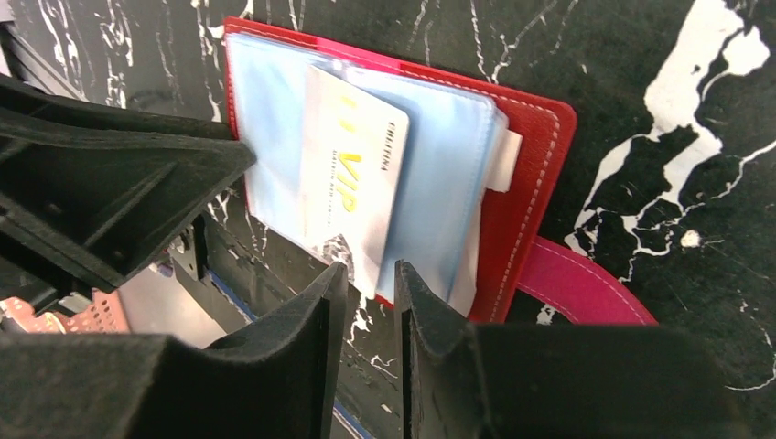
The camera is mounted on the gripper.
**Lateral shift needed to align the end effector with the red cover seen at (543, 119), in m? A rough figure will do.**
My estimate is 0.05 m to the right.

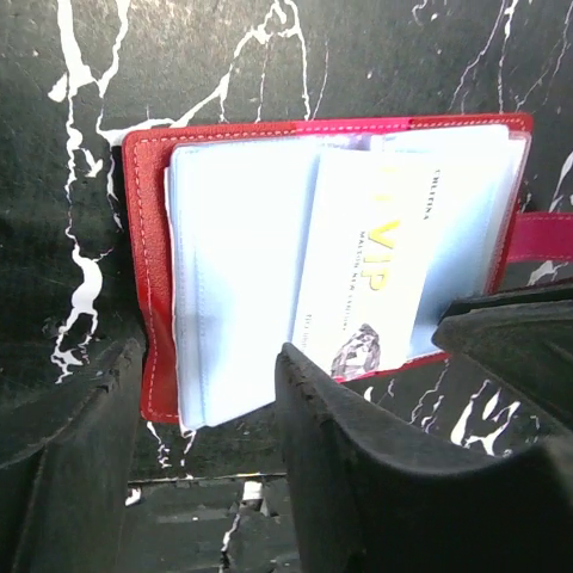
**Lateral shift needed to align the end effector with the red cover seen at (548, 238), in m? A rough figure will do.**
My estimate is 0.14 m to the right.

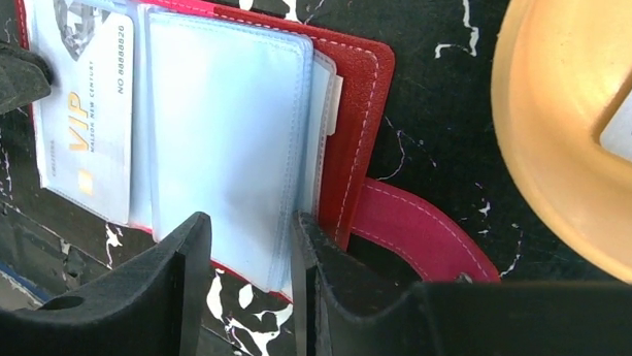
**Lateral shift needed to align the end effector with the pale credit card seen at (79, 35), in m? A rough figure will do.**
My estimate is 0.06 m to the left.

